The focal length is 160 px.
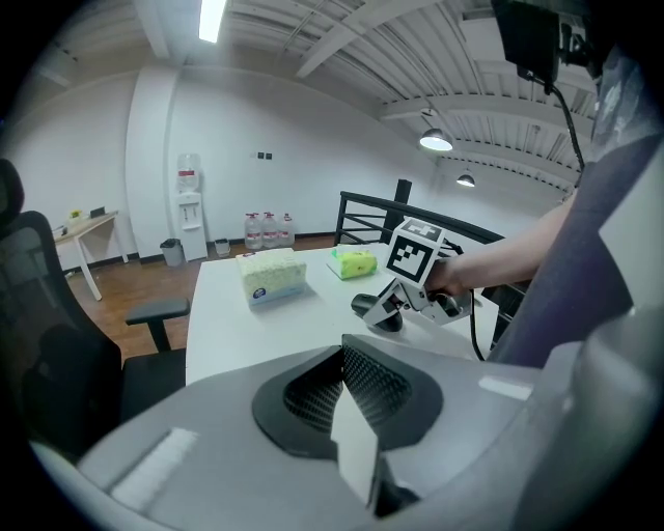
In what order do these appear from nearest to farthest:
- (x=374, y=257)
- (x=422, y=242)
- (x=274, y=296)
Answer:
(x=422, y=242) < (x=274, y=296) < (x=374, y=257)

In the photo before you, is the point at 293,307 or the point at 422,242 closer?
the point at 422,242

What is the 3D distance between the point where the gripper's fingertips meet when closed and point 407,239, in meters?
0.146

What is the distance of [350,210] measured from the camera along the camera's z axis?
2806 millimetres

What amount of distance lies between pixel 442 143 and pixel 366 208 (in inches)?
66.95

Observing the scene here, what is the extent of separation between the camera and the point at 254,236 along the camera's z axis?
78.20 inches

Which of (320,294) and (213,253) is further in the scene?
(213,253)

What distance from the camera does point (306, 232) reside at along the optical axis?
259.4cm

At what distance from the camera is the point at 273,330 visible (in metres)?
0.248

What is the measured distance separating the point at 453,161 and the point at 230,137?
508.5 centimetres

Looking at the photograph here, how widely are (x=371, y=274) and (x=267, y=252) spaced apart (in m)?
0.309

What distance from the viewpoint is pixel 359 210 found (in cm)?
288.2

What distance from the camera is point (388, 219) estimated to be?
202.4cm

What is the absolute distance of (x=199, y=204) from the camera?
4.465 feet

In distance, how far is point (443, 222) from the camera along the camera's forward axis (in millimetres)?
826

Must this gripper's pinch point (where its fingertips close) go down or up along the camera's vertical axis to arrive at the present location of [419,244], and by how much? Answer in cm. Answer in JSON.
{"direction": "up", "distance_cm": 7.8}

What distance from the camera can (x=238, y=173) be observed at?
1.661 metres

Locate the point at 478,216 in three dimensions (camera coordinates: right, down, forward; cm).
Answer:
(369.4, -122.6, 311.8)

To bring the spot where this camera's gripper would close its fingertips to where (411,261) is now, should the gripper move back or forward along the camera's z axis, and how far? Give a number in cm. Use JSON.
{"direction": "forward", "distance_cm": 8.4}

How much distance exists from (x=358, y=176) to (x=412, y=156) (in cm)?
175.4

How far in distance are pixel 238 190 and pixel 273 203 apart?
0.519 meters

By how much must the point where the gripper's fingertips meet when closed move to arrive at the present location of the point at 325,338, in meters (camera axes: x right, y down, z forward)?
(-0.025, 0.076, 0.145)

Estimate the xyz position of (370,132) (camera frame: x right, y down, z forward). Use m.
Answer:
(0.641, -2.383, 2.311)

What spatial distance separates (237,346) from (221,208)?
2.204 metres

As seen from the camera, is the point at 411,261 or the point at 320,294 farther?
the point at 320,294

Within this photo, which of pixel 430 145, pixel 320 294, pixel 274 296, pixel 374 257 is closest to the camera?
pixel 274 296

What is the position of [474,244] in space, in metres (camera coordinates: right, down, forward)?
(2.592, -0.363, 2.348)
